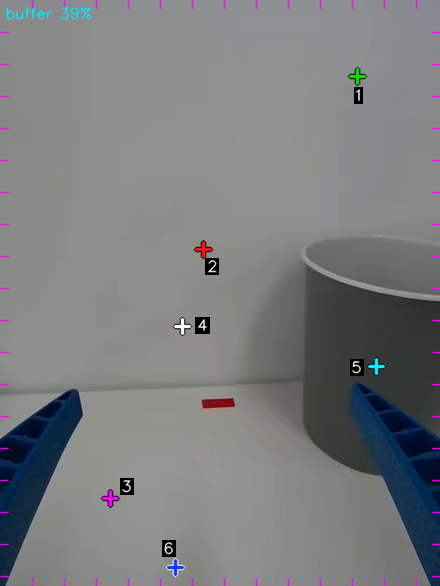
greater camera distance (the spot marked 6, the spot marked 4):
The spot marked 4
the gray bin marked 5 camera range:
13.4 inches
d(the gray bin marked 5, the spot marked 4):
10.2 inches
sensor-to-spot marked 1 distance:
16.1 inches
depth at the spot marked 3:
14.6 inches
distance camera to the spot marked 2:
18.4 inches
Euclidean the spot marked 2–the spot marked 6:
13.2 inches
